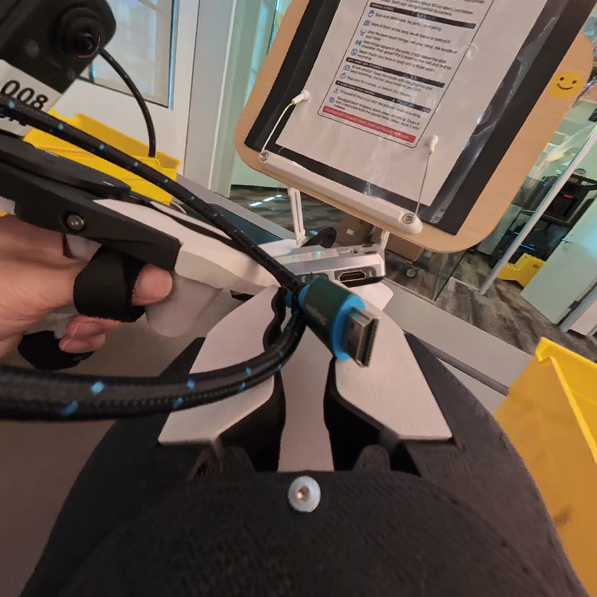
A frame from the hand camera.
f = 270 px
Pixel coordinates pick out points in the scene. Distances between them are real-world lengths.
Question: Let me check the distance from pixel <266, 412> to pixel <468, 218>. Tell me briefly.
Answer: Straight line: 29.6 centimetres.

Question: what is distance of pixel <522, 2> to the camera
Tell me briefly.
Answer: 25.6 centimetres or so.

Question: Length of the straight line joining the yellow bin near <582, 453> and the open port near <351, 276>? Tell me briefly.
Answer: It's about 13.9 centimetres.

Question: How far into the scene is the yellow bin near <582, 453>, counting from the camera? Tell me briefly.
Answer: Looks like 12.4 centimetres.

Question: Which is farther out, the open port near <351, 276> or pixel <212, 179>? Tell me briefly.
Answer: Pixel <212, 179>, by depth.

